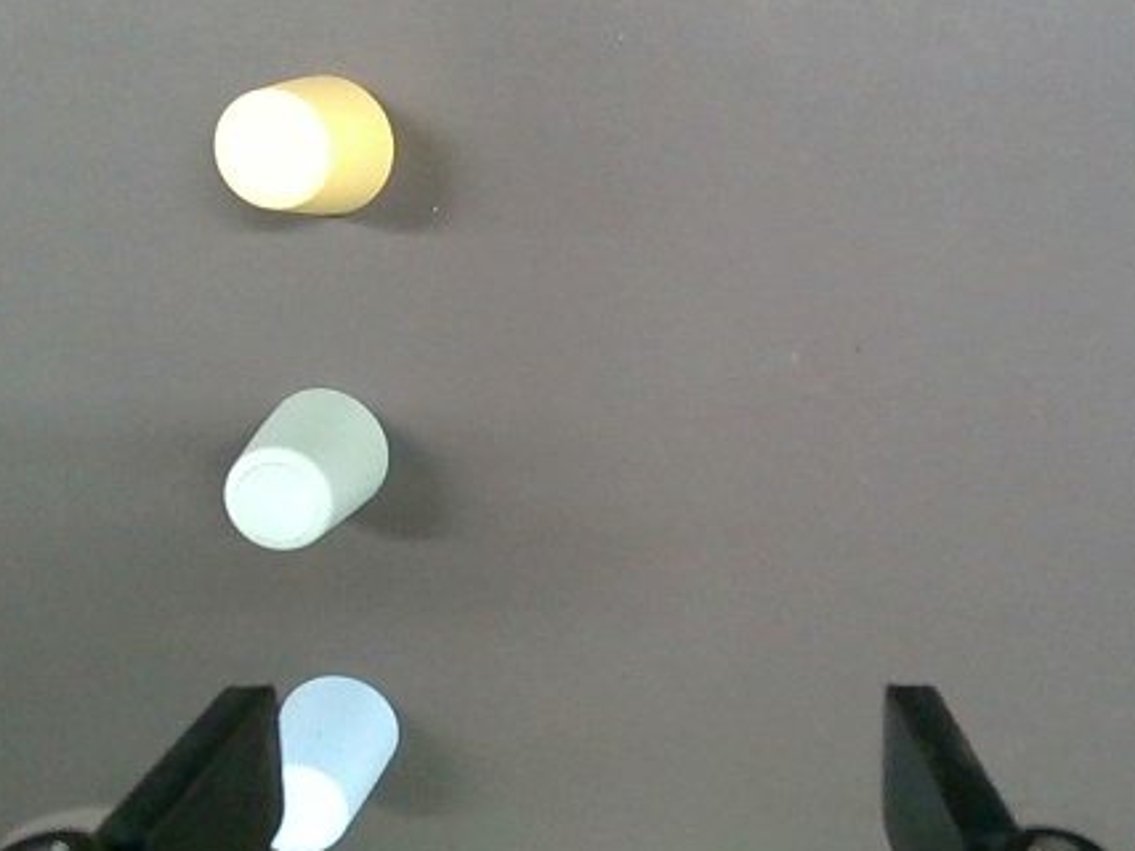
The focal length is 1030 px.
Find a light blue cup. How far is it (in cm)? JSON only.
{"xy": [336, 764], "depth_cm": 56.8}
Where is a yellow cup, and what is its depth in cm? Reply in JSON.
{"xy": [304, 144], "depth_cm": 48.4}
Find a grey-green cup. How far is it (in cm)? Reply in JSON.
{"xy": [307, 469], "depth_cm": 50.9}
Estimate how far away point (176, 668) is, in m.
0.64
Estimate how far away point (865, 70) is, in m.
0.56
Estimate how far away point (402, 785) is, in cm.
65.5
